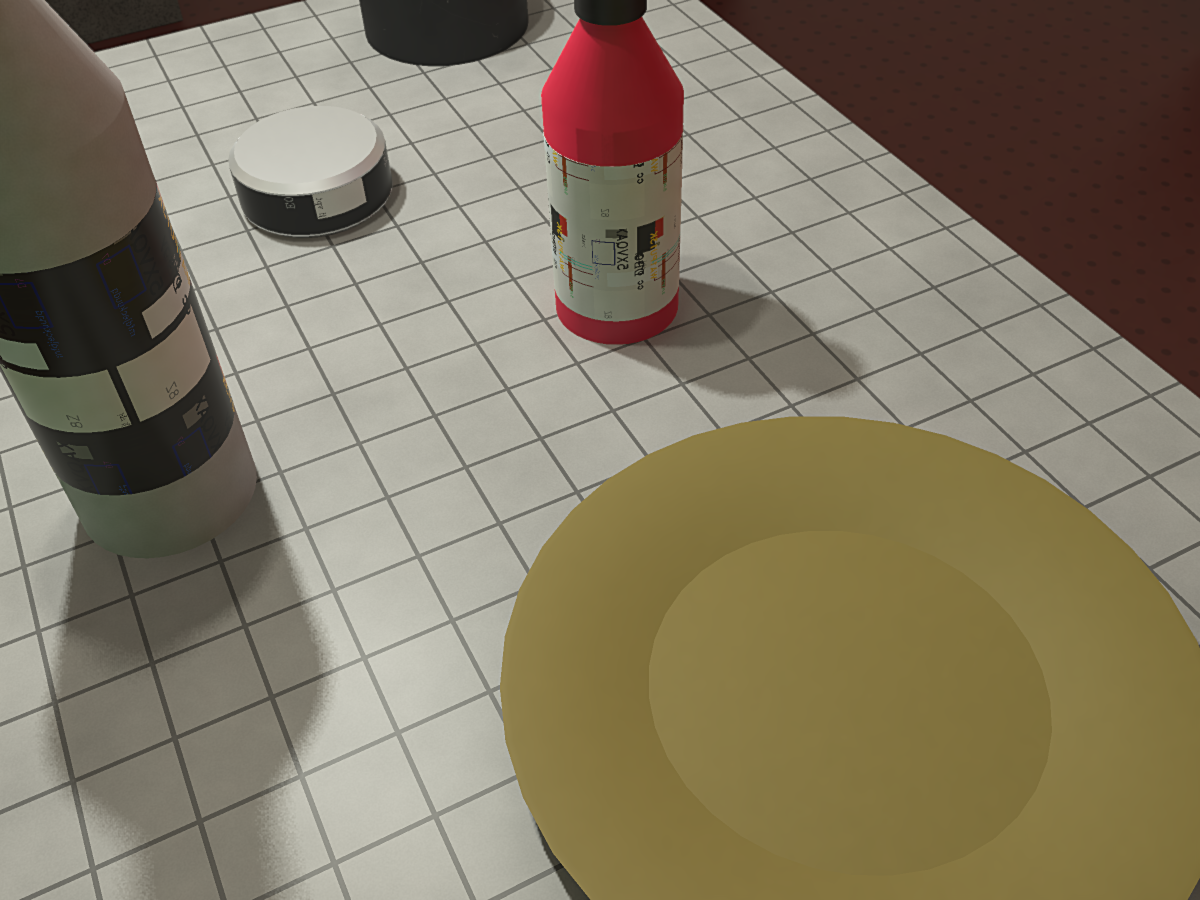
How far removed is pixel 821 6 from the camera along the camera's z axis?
264.2 centimetres

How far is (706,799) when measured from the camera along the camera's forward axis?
1.357 feet

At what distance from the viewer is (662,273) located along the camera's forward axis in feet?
1.845

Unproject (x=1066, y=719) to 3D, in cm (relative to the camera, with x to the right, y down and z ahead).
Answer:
(16.8, 9.7, 42.9)

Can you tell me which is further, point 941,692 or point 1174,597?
point 1174,597

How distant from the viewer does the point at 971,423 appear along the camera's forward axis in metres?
0.540

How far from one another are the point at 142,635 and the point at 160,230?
0.161 metres

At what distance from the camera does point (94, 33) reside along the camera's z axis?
8.537 ft

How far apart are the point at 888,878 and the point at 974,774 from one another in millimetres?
52

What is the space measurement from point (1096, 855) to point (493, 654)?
8.74 inches

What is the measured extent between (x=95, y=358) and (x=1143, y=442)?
1.423 feet

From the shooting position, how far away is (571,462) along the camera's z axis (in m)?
0.530

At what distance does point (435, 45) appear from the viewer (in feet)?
2.503

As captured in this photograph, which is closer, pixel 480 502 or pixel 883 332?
pixel 480 502

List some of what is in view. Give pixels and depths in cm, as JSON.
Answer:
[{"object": "can", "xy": [311, 171], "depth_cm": 63.1}, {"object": "bottle", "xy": [614, 176], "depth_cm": 51.3}]

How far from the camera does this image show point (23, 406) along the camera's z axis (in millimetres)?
446

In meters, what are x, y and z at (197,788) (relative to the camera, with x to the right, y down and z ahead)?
(-0.144, 0.121, 0.426)
